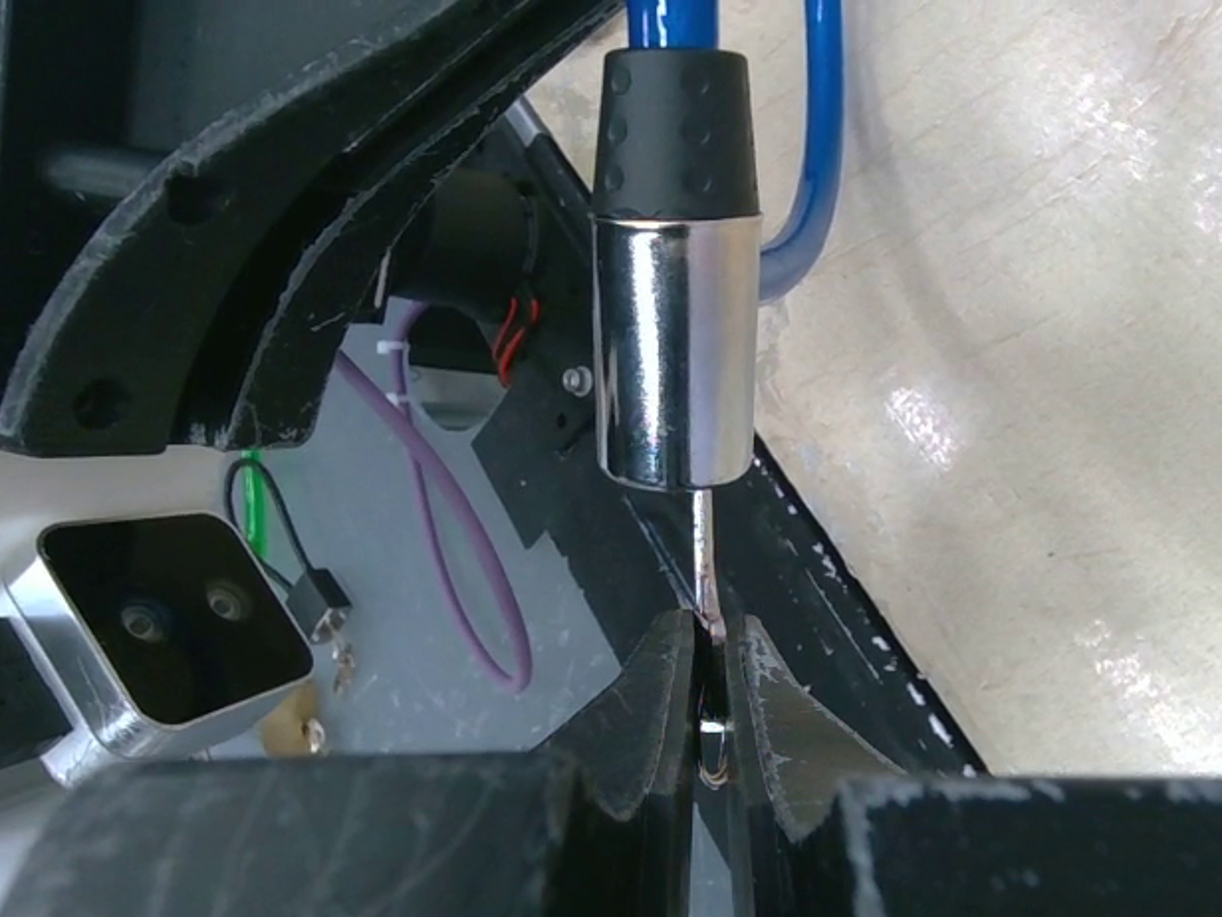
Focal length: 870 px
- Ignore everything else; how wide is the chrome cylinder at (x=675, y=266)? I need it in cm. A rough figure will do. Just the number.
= 2
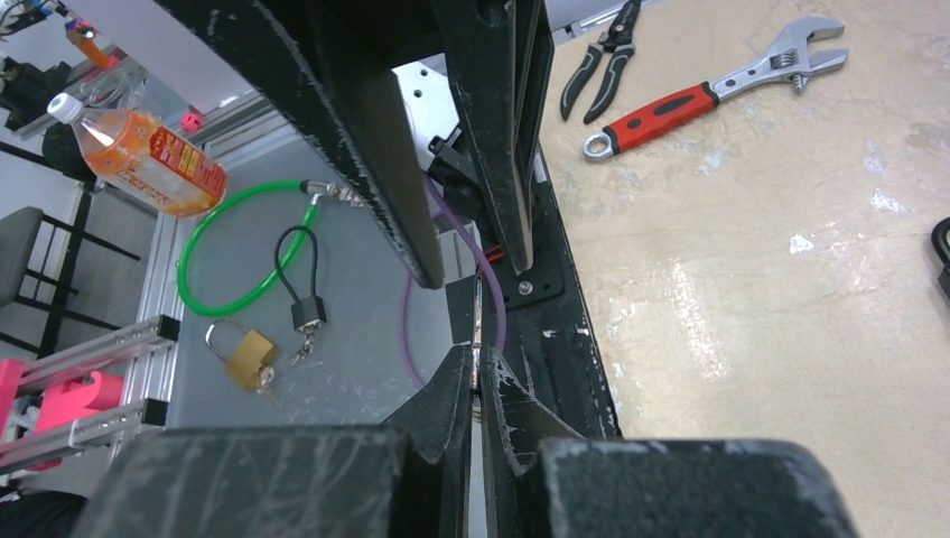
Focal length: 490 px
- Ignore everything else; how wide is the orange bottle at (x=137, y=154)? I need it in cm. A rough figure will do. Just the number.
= 10
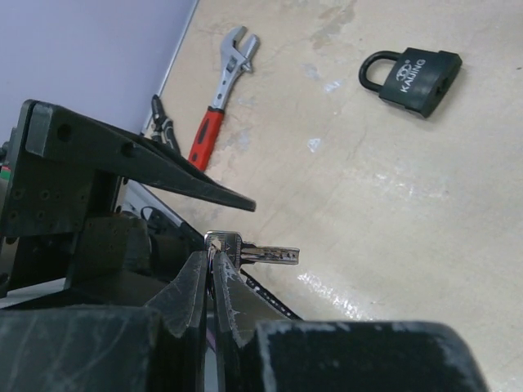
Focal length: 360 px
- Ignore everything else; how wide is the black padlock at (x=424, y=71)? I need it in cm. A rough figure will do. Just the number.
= 5
